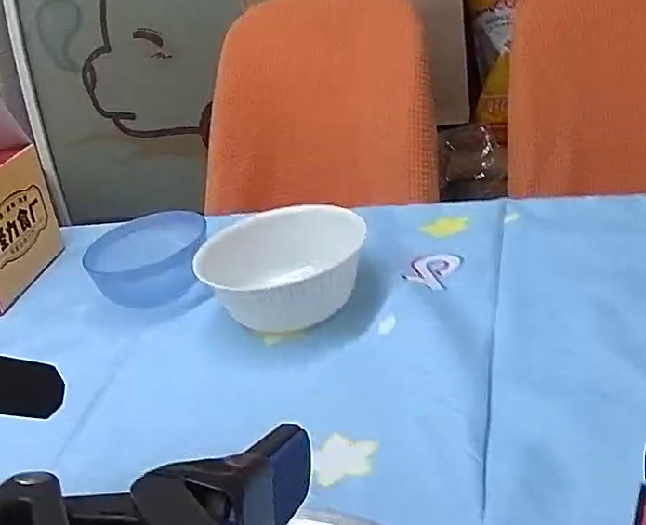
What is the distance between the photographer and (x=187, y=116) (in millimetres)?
1655

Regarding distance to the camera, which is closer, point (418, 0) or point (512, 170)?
point (512, 170)

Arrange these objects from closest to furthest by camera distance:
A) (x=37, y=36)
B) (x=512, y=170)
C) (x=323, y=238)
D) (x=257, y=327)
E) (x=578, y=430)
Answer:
(x=578, y=430) → (x=257, y=327) → (x=323, y=238) → (x=512, y=170) → (x=37, y=36)

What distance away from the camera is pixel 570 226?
0.49 m

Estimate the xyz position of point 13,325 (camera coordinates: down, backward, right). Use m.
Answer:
(0.049, -0.520, -0.253)

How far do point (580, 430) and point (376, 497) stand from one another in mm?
101

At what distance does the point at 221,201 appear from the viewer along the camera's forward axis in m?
1.06

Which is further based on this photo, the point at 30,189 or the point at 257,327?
the point at 30,189

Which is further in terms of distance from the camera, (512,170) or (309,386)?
(512,170)

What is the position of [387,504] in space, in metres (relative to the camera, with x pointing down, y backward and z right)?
(0.106, -0.293, 0.025)

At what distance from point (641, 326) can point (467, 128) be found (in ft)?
2.84

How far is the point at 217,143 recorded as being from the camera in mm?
1050

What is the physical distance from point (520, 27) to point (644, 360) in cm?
67.6

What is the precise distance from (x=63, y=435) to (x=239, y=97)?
729mm

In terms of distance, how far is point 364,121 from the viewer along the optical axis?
0.95m

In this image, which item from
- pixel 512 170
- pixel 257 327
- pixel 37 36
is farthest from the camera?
pixel 37 36

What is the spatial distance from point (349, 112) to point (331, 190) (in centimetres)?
11.6

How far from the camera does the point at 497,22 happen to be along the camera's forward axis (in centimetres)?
119.6

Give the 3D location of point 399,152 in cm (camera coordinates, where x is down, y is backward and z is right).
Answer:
(-14.8, -92.6, 10.1)

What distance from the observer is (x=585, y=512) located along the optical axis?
26.0 centimetres

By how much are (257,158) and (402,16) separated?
0.30 metres

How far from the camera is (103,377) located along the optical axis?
429 millimetres

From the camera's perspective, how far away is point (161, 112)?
167.0 centimetres
